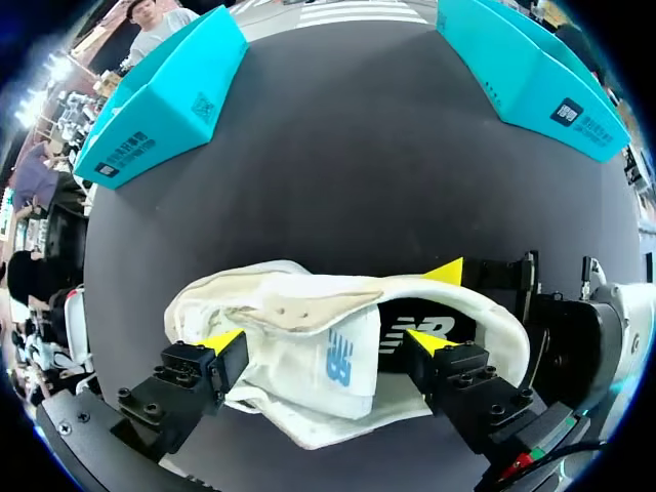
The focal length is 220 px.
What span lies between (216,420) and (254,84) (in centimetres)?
50.4

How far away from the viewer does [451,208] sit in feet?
0.60

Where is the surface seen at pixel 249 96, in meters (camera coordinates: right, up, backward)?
(-0.116, 0.235, -0.253)

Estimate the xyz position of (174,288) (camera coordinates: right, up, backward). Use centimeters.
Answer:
(-20.0, -4.9, -23.4)

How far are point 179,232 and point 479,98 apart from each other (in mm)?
455

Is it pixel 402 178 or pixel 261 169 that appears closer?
pixel 402 178

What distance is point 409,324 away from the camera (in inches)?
5.56

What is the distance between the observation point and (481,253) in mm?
172

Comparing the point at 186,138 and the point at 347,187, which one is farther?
the point at 186,138

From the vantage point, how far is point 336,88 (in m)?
0.23

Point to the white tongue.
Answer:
(328, 364)

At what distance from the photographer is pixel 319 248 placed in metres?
0.20

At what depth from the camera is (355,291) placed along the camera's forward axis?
10.5 centimetres

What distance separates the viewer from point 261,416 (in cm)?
19.1

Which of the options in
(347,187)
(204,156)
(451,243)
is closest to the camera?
(451,243)

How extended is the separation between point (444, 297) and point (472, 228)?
0.12m

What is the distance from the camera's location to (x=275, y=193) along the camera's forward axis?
0.721 ft

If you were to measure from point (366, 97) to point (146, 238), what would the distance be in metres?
0.38
